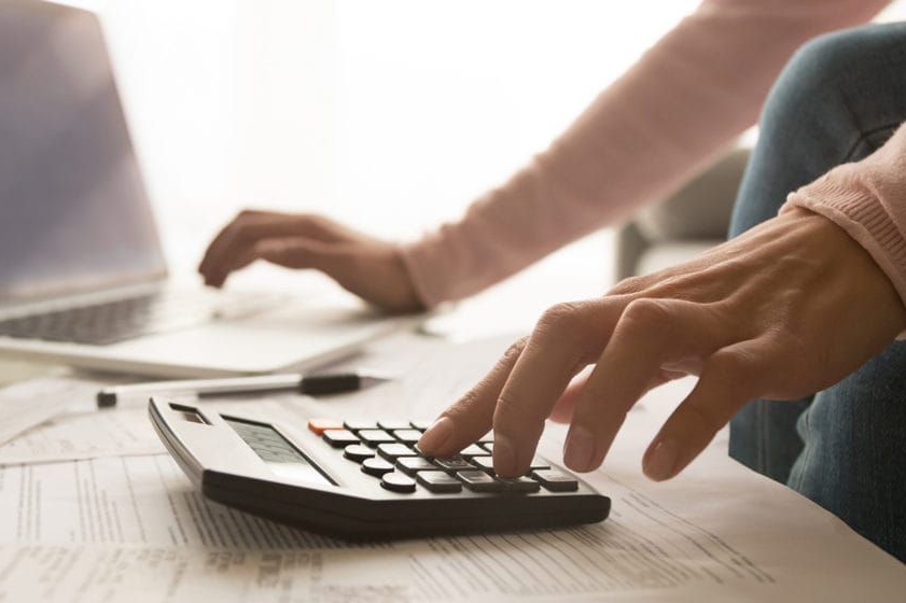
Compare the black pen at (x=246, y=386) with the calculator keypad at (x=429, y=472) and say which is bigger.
The black pen.
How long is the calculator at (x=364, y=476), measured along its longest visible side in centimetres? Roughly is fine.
14cm.
